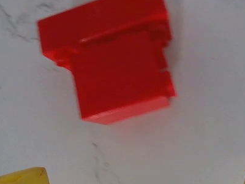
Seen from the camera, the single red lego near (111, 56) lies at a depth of 4.3 inches.
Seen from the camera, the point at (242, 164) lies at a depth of 4.5 inches.
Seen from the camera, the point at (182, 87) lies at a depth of 5.1 inches.
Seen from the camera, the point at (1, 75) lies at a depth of 6.4 inches.
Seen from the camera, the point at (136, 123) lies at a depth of 5.2 inches.
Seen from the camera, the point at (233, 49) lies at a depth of 4.9 inches.
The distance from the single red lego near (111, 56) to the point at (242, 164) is 3.2 inches.
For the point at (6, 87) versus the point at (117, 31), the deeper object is the point at (6, 87).
